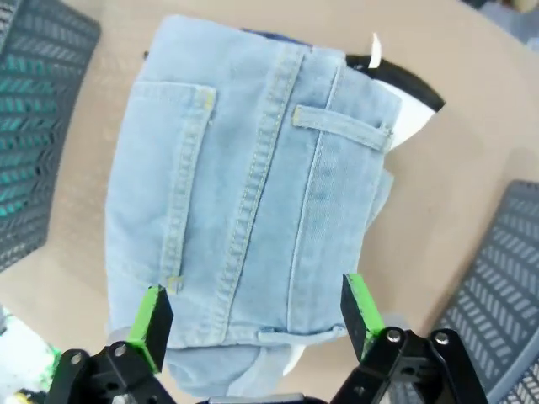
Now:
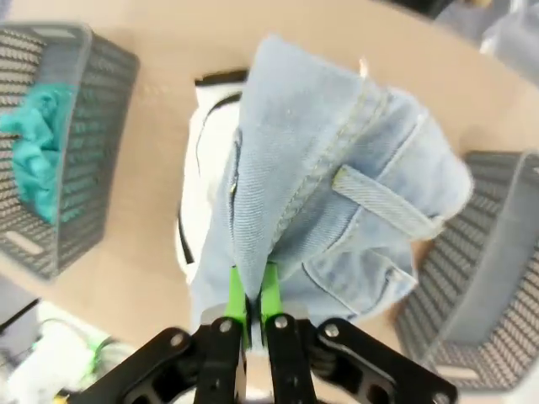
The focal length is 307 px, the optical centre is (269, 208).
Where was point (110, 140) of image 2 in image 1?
[54, 124]
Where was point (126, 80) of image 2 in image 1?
[80, 50]
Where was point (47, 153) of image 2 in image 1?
out of view
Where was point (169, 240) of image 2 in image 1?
hidden
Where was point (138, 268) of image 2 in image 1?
[83, 283]
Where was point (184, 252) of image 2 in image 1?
hidden
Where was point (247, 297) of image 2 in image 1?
moved
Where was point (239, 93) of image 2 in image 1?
hidden
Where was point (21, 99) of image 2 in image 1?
out of view
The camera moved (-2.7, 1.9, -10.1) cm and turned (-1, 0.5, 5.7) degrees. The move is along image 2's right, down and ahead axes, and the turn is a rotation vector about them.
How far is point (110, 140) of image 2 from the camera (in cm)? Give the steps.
Same point in image 1: (54, 124)
Lens distortion: too large to triangulate
Depth ≈ 34.6 cm
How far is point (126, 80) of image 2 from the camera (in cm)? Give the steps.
Same point in image 1: (80, 50)
Lens distortion: too large to triangulate
Depth ≈ 32.9 cm
